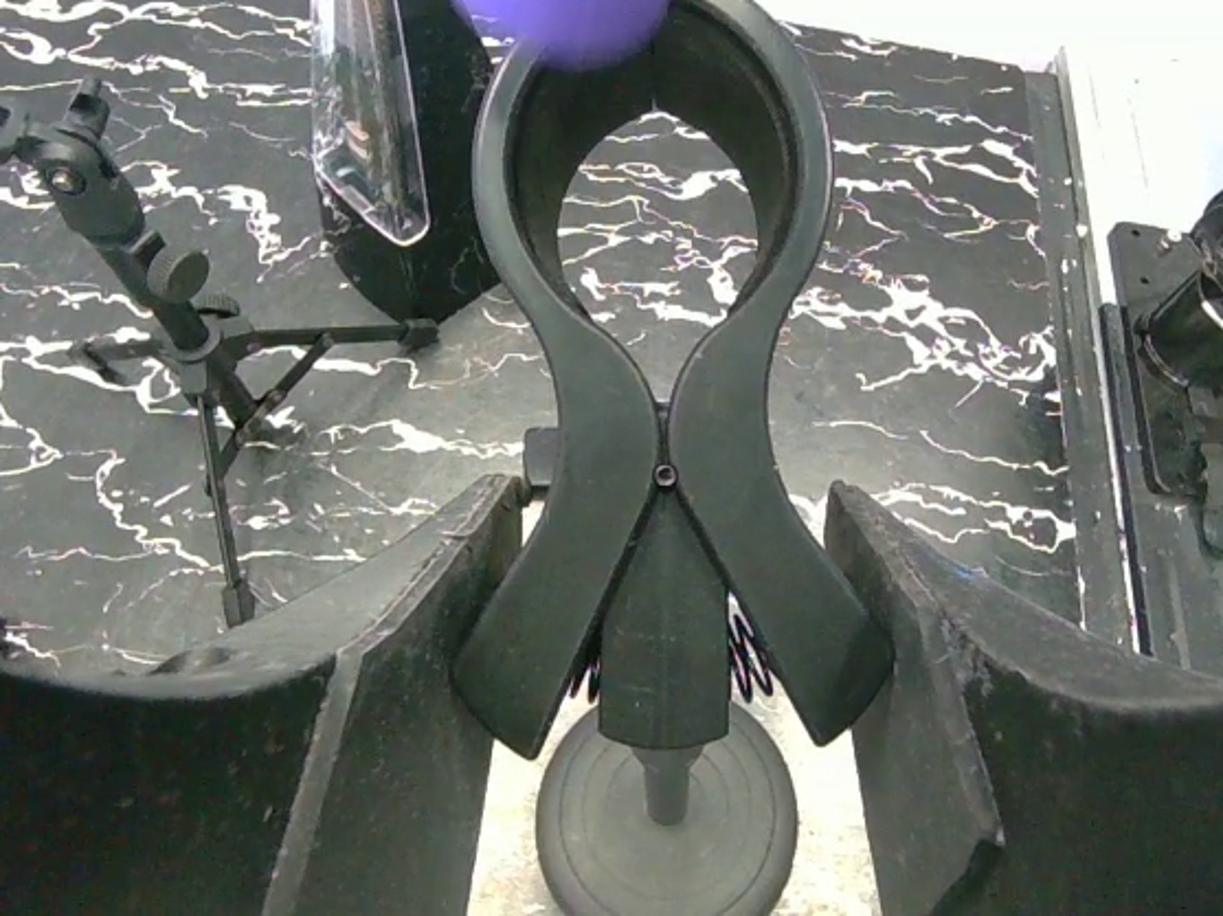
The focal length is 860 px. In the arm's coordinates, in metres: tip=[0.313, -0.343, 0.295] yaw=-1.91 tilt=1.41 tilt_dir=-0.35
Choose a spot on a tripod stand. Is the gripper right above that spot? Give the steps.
Tripod stand: at (203, 343)
Where the gripper would land: (675, 500)
Error right in the image: about -0.184 m
Error up in the image: about 0.142 m
Image right, in the arm's axes = (cos(yaw), sin(yaw)) = (cos(-1.91), sin(-1.91)) = (-0.333, -0.943)
Image up, in the arm's axes = (-sin(yaw), cos(yaw)) = (0.943, -0.333)
Move = error right * image right + error up * image up = -0.184 * (-0.333, -0.943) + 0.142 * (0.943, -0.333) = (0.195, 0.126) m
Target = tip + move = (0.313, -0.343) + (0.195, 0.126) = (0.508, -0.217) m
Length of the move = sqrt(0.195^2 + 0.126^2) = 0.232 m
Lined up (within 0.02 m)? 0.232 >= 0.02, so no
